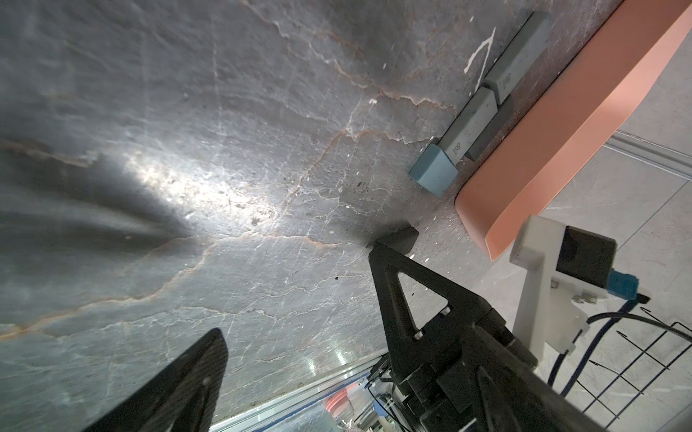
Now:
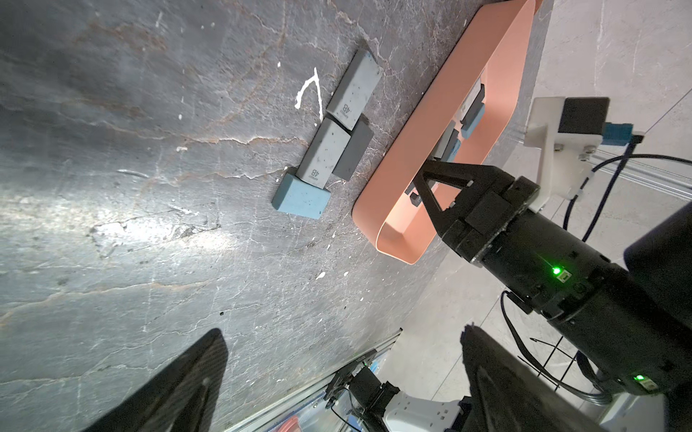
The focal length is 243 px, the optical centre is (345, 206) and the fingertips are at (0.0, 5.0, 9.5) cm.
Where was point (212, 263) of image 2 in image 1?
[349, 226]
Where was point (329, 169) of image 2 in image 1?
[468, 145]
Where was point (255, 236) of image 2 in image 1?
[385, 206]
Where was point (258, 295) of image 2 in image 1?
[365, 267]
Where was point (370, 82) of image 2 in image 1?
[537, 50]
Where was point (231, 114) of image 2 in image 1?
[418, 69]
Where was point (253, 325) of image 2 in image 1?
[351, 295]
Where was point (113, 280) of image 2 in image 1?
[284, 228]
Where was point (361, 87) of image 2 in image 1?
[528, 55]
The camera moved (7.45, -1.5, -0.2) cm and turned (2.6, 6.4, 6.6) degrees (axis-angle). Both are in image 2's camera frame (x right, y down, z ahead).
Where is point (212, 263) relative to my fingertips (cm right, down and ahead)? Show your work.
Same point in image 1: (349, 226)
Lens distortion: small
Without the rotation = (349, 226) rotated by (-2.6, -6.4, -6.6) degrees = (325, 238)
Shift in x = 325 - 212 = 113 px
Pixels from centre = 325 - 345 = -20 px
Depth = (focal length × move right - pixels from centre × move ahead) / shift = (243 × 7.45 - (-20) × (-0.2)) / 113 = (1810.35 - 4) / 113 = 1806.35 / 113 = 16.0 cm
Right of the camera ≈ -8.7 cm
Down from the camera ≈ 3.5 cm
From the fingertips = (right, down, depth) - fingertips = (-8.7, 3.5, 16.0) - (0.0, 5.0, 9.5) = (-8.7, -1.5, 6.5) cm
Between the fingers? no
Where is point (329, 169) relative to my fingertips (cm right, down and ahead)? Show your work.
Same point in image 1: (468, 145)
Lens distortion: small
Without the rotation = (468, 145) rotated by (-2.6, -6.4, -6.6) degrees = (428, 148)
Shift in x = 428 - 329 = 99 px
Pixels from centre = 428 - 345 = 83 px
Depth = (focal length × move right - pixels from centre × move ahead) / shift = (243 × 7.45 - 83 × (-0.2)) / 99 = (1810.35 - (-16.6)) / 99 = 1826.95 / 99 = 18.5 cm
Right of the camera = (x - centre x) × depth / focal length = (329 - 345) × 18.5 / 243 = -1.2 cm
Down from the camera = (y - centre y) × depth / focal length = (169 - 206) × 18.5 / 243 = -2.8 cm
From the fingertips = (right, down, depth) - fingertips = (-1.2, -2.8, 18.5) - (0.0, 5.0, 9.5) = (-1.2, -7.8, 9.0) cm
Between the fingers? no
